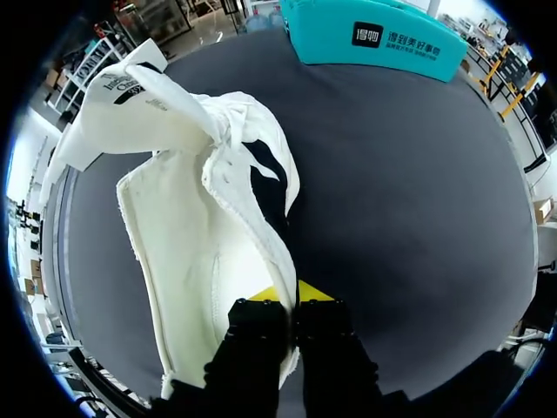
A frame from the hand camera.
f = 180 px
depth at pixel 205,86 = 27.3 cm
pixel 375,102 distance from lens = 23.1 cm
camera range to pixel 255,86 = 25.6 cm
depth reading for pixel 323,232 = 19.6 cm
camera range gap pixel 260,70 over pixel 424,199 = 7.5 cm
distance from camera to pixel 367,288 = 17.8 cm
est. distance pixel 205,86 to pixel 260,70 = 11.5 cm
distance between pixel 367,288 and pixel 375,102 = 27.2 cm
